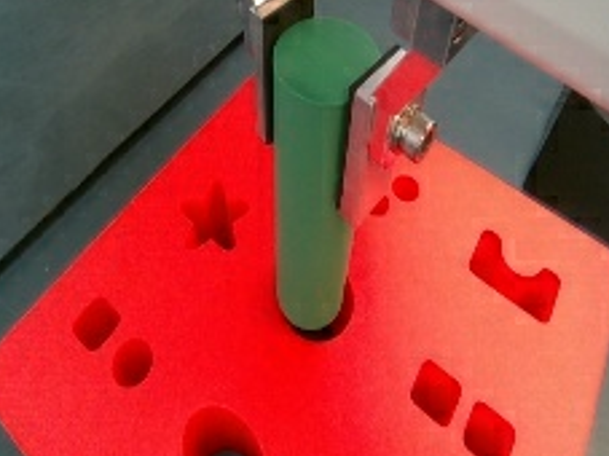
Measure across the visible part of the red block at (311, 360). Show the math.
Real span ≈ 25.2 cm
Opposite edges: (41, 298), (590, 424)
Span in pixels = √((590 − 41)² + (424 − 298)²) = 563 px
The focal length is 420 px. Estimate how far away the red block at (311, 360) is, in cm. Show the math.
Distance = focal length × real span ÷ span in pixels = 420 × 25.2 ÷ 563 = 18.8 cm
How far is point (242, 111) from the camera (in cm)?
26.2
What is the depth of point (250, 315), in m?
0.199
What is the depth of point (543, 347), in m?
0.194
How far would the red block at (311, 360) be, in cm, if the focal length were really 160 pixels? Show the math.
Distance = focal length × real span ÷ span in pixels = 160 × 25.2 ÷ 563 = 7.2 cm
